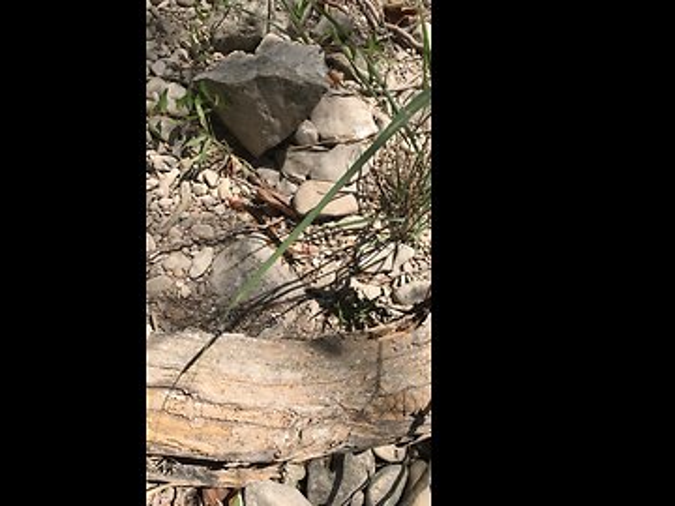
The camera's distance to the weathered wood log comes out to 1.90 metres.
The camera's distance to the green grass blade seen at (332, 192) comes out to 1.73 metres.
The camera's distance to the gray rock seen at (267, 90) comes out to 2.11 metres.
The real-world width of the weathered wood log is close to 0.14 metres.
